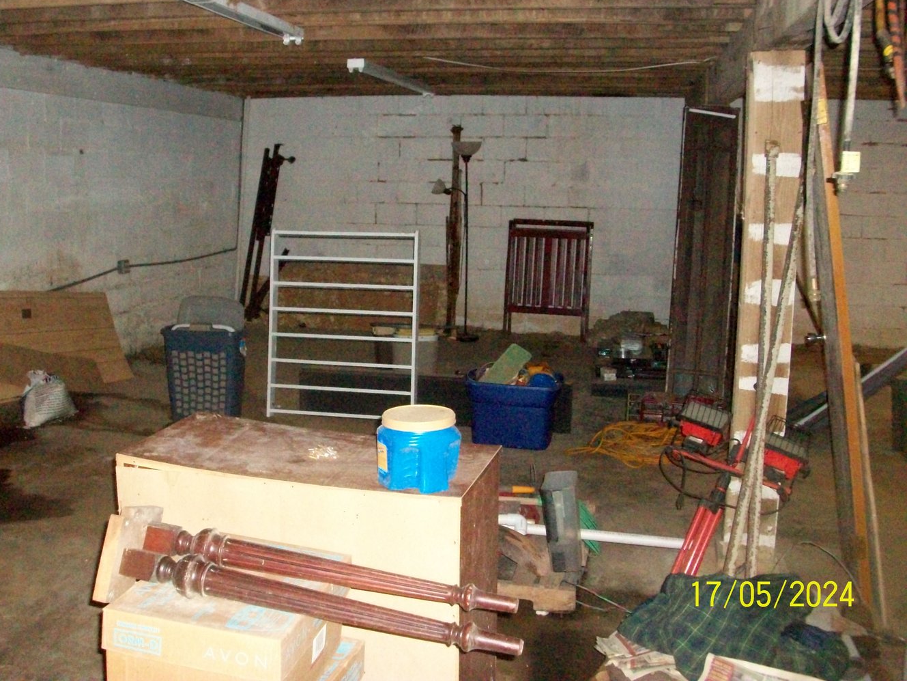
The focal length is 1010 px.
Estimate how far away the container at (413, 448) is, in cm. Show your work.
Opposite edges: (421, 404), (421, 493)
True span ≈ 17.3 cm
Span in the image = 493 − 404 = 89 px
Distance = focal length × true span / span in the image = 1010 × 17.3 / 89 = 196.3 cm
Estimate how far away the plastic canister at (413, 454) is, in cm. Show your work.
Opposite edges: (420, 404), (420, 493)
True span ≈ 17.2 cm
Span in the image = 493 − 404 = 89 px
Distance = focal length × true span / span in the image = 1010 × 17.2 / 89 = 195.2 cm
